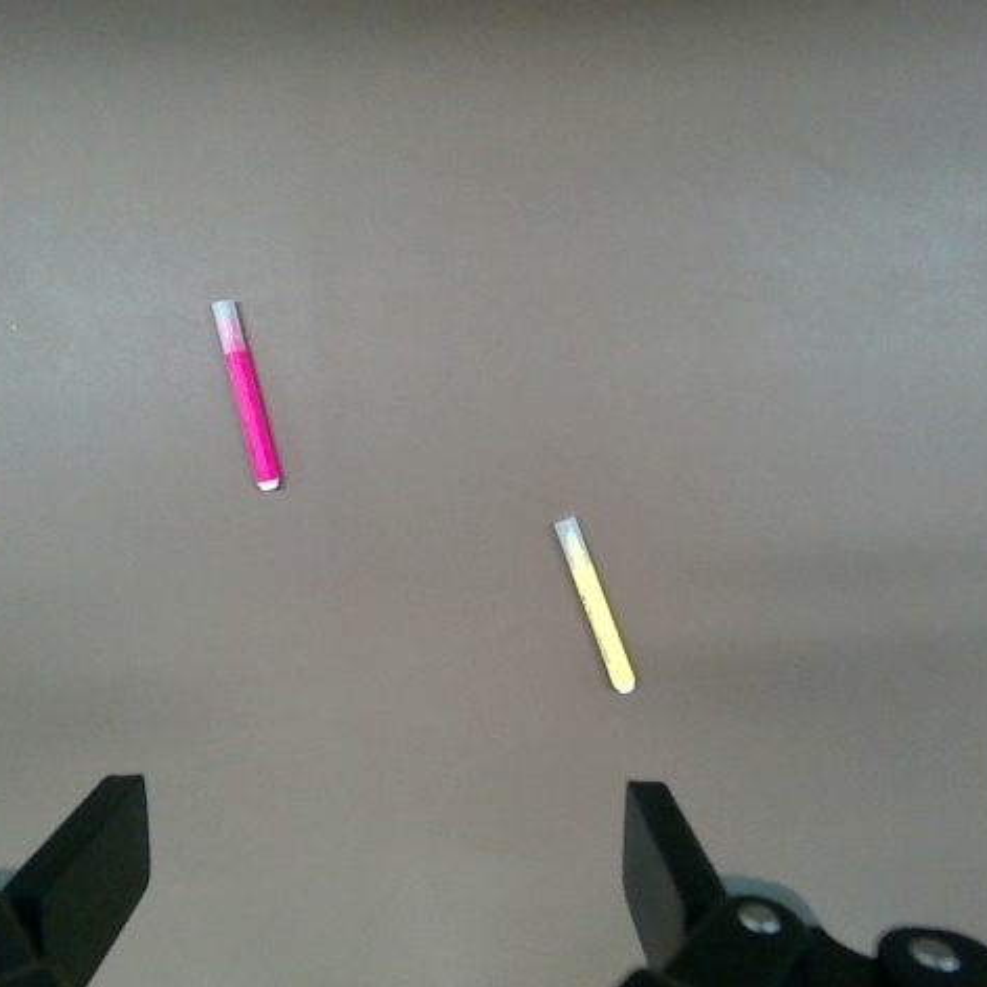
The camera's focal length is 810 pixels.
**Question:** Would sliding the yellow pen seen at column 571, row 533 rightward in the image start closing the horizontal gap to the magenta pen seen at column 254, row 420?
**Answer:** No

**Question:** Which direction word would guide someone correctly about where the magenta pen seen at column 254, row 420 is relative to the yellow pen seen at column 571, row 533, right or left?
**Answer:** Left

